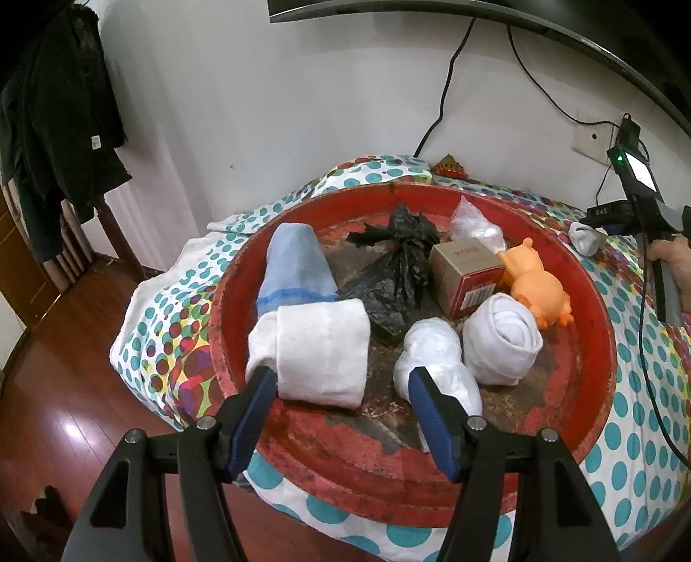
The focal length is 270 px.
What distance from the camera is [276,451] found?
0.327 feet

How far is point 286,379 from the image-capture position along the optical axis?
0.13 m

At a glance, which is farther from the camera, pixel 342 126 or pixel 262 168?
pixel 262 168

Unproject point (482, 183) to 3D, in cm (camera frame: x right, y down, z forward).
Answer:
(24.7, -20.1, 38.7)

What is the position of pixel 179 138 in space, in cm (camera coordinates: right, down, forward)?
(-45.5, -44.7, 54.2)

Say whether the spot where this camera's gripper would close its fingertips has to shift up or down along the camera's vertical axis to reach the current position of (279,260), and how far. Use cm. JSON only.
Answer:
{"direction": "up", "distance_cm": 6.2}

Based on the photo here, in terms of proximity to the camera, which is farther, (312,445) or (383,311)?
(383,311)

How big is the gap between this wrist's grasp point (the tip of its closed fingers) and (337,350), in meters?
0.009

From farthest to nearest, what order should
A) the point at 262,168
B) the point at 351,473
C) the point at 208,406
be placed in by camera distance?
the point at 262,168 → the point at 208,406 → the point at 351,473

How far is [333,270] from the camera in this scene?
242 mm

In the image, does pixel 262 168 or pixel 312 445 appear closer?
pixel 312 445

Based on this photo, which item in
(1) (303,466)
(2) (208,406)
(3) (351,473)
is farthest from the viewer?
(2) (208,406)

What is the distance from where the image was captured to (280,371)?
0.13m

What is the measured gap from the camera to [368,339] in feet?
0.46

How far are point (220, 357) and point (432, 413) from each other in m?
0.12

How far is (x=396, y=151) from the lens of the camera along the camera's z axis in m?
0.43

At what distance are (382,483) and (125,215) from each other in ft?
4.67

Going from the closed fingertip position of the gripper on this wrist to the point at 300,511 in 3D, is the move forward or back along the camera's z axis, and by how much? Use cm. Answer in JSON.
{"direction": "back", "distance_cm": 2.1}

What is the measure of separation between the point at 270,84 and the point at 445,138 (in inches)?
13.97

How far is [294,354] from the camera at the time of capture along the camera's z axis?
12.9 centimetres

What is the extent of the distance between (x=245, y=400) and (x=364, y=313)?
0.08 metres

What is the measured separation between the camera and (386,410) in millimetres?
148

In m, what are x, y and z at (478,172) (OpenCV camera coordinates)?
(0.248, -0.225, 0.393)

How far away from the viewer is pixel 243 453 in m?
0.07

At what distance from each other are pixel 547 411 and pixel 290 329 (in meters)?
0.18

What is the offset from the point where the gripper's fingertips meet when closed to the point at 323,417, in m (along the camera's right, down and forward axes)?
(-0.010, 0.037, 0.017)

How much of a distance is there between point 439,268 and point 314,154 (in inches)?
16.69
